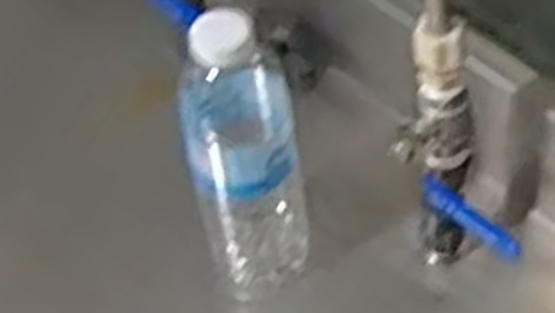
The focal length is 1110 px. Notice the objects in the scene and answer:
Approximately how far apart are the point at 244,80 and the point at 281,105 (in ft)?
0.095

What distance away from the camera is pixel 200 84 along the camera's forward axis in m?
0.593

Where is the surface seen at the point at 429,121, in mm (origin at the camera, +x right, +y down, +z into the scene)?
(84, -19, 604)

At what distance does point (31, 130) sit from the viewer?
87.0cm

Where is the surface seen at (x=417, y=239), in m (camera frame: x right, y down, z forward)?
(0.091, 0.054, 0.720)

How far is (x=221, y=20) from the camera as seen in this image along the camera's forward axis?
0.577 m

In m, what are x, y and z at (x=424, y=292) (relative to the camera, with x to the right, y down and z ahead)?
(0.094, 0.088, 0.708)

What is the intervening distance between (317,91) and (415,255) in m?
0.161

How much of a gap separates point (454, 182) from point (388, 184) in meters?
0.084

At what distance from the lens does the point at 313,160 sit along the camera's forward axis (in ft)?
2.627

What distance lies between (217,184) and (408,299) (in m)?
0.156

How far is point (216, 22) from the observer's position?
0.577 m

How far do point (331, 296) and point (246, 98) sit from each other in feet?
0.525

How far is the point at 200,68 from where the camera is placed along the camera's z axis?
587mm

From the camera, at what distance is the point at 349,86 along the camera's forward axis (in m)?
0.819

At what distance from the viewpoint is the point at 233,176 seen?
627 millimetres

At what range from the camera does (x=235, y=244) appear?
702 millimetres
